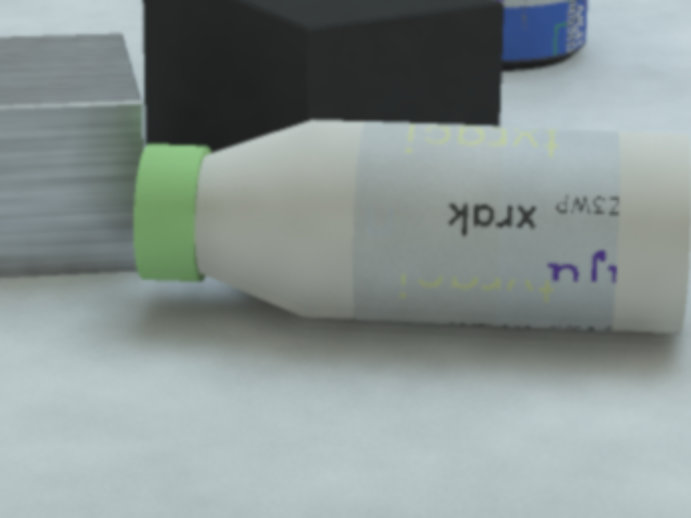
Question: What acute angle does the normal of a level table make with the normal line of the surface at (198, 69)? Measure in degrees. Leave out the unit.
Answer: 90

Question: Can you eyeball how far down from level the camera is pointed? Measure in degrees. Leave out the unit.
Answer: 20

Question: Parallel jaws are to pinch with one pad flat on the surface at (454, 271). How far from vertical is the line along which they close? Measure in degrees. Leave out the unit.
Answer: 82

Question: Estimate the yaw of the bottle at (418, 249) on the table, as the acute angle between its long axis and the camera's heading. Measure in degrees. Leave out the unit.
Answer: 85

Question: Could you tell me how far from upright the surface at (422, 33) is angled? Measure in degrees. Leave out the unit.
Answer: 0

